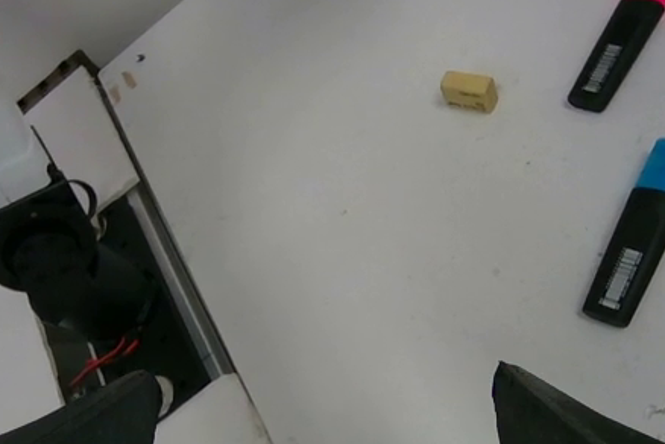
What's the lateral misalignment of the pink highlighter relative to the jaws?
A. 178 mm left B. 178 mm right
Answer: B. 178 mm right
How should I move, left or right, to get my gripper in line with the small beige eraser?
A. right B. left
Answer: A. right
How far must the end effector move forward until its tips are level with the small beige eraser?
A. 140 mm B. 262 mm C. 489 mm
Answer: B. 262 mm
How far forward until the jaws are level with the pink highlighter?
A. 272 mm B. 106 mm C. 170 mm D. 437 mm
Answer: A. 272 mm
